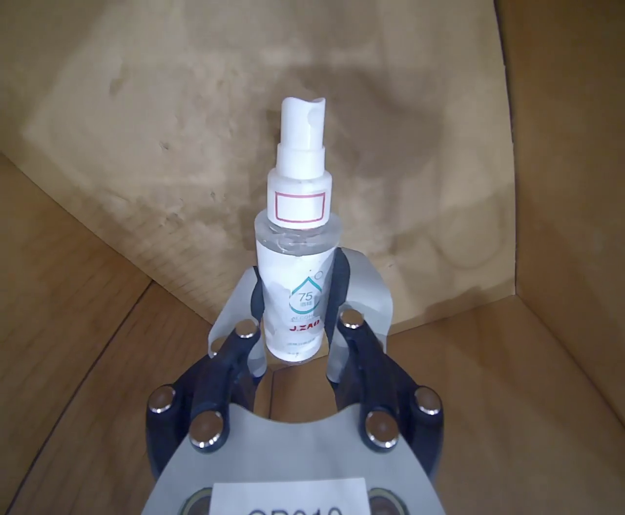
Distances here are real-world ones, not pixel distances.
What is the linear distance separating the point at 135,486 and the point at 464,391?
18.4 centimetres

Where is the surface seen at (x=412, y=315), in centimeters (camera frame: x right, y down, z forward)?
(8.0, 4.4, 18.2)

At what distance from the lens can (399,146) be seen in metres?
0.111

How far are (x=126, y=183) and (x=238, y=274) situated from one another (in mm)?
79

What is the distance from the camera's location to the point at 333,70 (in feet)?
0.306

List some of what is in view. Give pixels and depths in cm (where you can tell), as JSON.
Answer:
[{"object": "brown box wall", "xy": [147, 122], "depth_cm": 10.3}, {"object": "clear spray bottle", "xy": [297, 229]}]

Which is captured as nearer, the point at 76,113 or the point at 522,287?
the point at 76,113

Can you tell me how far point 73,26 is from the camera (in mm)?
80

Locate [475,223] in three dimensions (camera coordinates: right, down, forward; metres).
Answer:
(0.098, -0.021, 0.135)

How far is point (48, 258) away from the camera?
10.8cm

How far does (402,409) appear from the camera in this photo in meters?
0.069

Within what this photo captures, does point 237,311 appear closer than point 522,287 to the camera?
Yes

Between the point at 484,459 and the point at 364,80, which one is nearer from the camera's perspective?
the point at 364,80

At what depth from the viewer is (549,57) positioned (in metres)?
0.071

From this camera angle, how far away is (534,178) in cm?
10.5

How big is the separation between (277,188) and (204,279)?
102 mm

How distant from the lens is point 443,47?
0.088 meters

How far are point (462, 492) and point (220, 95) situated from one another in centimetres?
22.3
